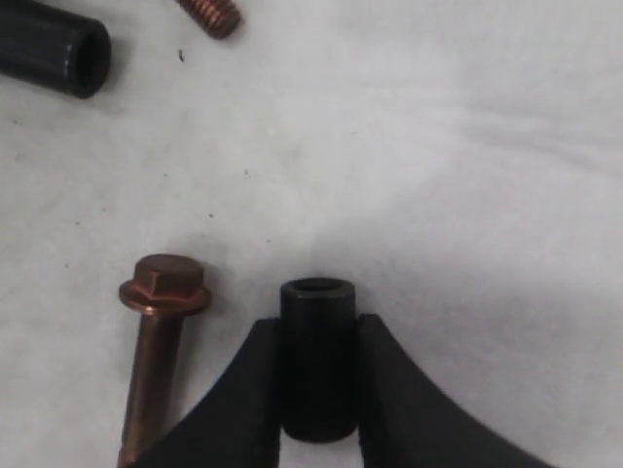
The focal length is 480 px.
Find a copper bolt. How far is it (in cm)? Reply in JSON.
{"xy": [158, 341], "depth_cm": 10.4}
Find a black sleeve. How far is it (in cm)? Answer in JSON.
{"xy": [318, 297], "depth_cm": 9.8}
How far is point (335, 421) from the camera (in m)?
0.099
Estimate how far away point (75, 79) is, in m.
0.099
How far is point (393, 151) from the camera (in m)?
0.108
